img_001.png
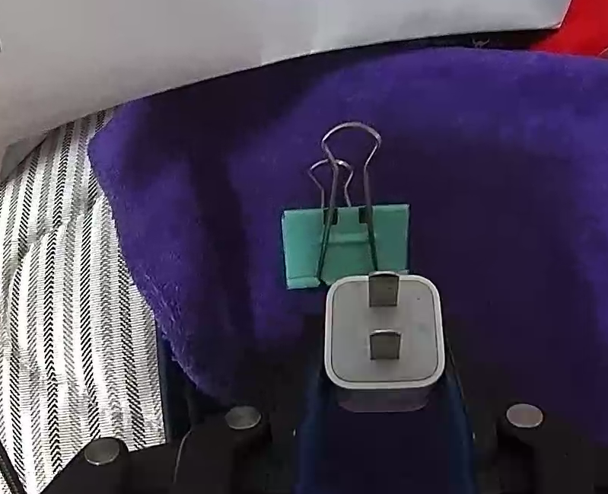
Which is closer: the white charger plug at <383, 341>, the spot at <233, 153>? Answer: white charger plug at <383, 341>
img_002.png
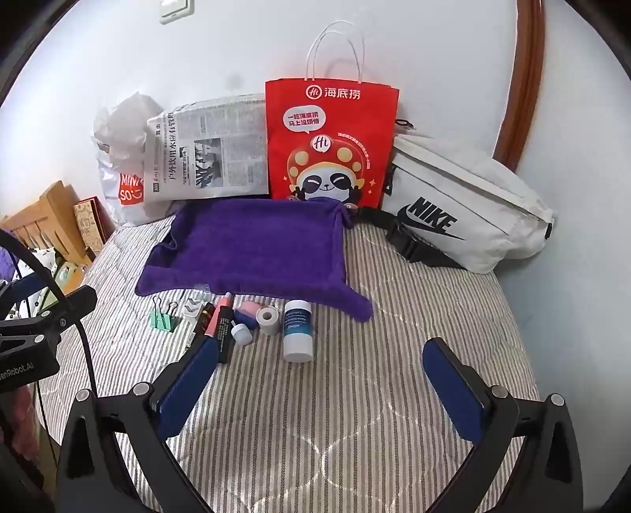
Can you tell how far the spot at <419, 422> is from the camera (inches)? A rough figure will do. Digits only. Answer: 9
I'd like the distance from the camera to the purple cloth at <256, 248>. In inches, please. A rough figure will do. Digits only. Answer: 16
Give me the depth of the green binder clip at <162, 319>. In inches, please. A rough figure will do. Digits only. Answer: 12
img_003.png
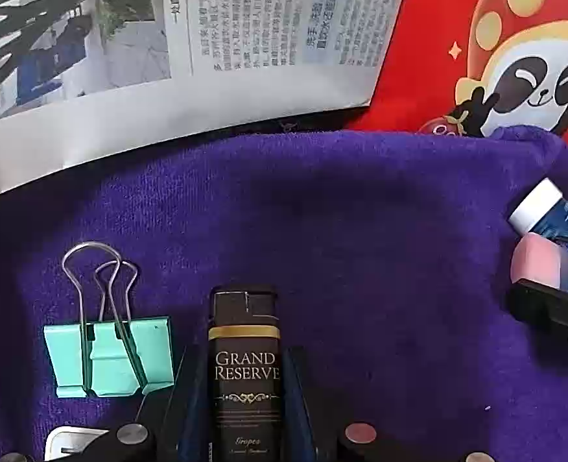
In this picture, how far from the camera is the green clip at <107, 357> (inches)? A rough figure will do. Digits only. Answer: 4
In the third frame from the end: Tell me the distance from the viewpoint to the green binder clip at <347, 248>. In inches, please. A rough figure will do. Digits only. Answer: 6
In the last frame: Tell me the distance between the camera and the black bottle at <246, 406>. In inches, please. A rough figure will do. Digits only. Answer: 4
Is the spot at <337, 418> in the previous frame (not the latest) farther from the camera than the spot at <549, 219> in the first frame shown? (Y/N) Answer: Y
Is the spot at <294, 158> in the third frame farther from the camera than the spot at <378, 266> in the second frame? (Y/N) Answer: N
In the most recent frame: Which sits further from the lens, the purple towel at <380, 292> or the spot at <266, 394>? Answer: purple towel at <380, 292>
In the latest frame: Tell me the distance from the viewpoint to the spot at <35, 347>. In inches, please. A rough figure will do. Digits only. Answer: 5
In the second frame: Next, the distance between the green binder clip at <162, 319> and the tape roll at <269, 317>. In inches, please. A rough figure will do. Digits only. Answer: 7
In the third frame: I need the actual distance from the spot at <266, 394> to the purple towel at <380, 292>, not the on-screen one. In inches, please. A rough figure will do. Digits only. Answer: 3
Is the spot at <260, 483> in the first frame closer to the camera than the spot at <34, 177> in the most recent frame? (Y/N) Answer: Y
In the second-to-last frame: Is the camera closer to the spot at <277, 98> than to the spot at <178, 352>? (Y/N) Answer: N
